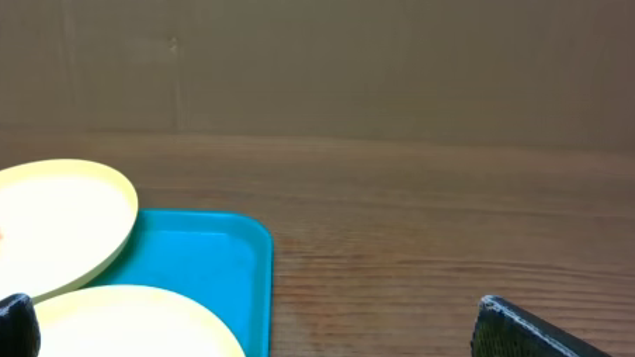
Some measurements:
the tray at (215, 253) left or right of hand ... Left
sideways alignment to the plates at (18, 232) ... Left by 8 inches
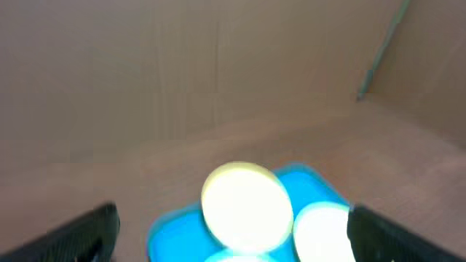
the back plate at (247, 204) left or right of hand ... Right
